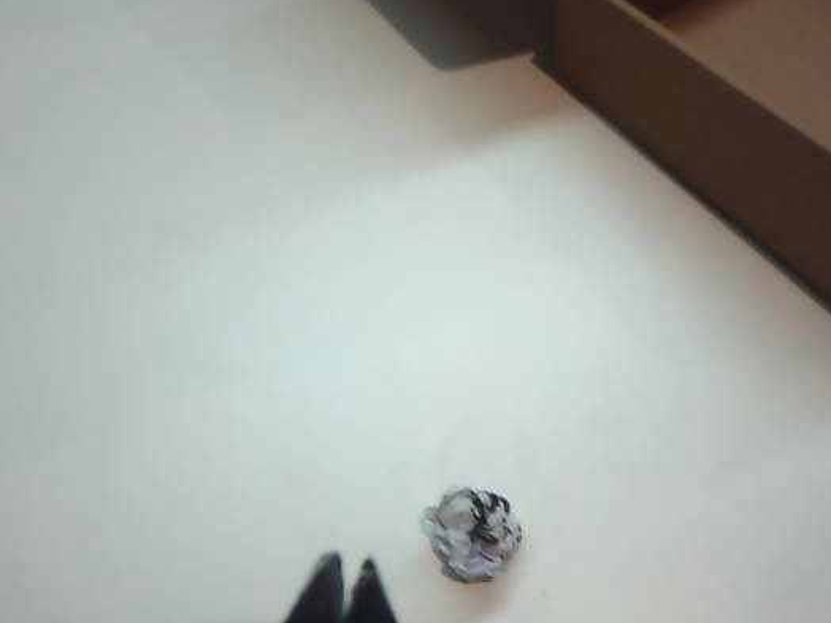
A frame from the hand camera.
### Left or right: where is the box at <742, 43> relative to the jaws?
right

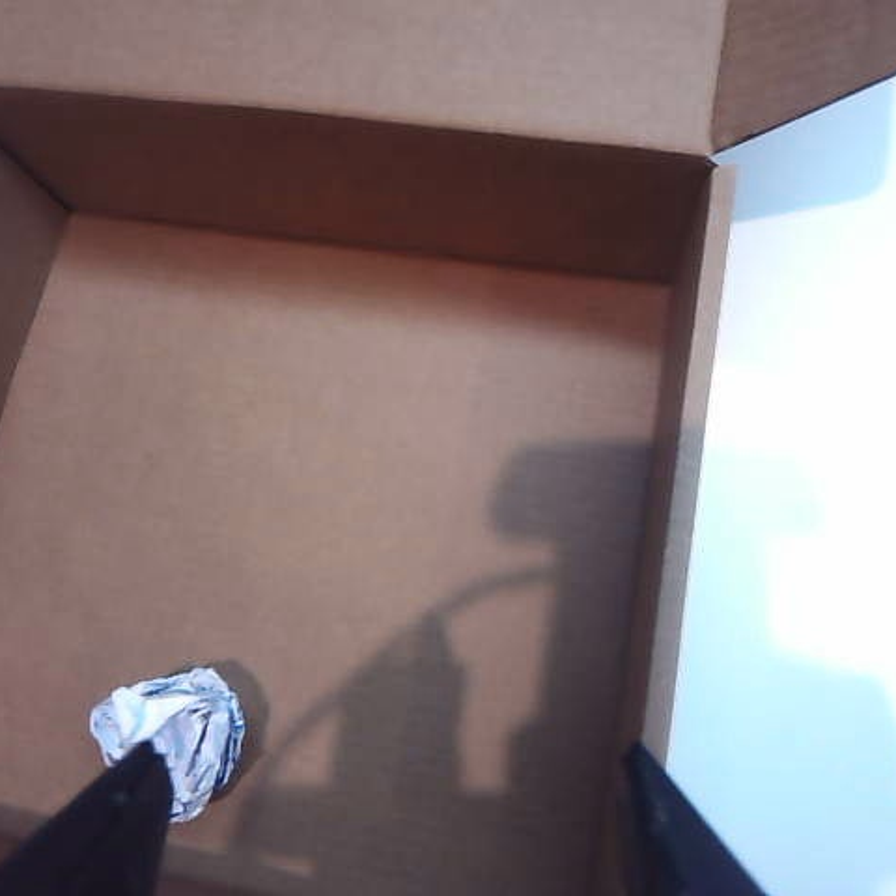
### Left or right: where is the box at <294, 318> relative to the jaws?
left

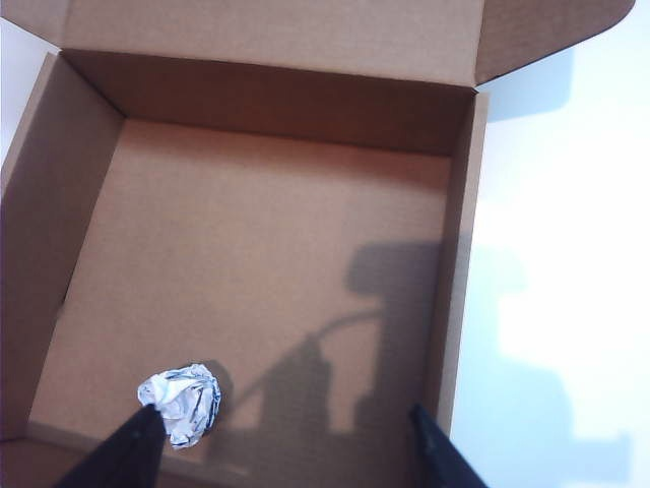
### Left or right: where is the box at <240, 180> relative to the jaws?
left

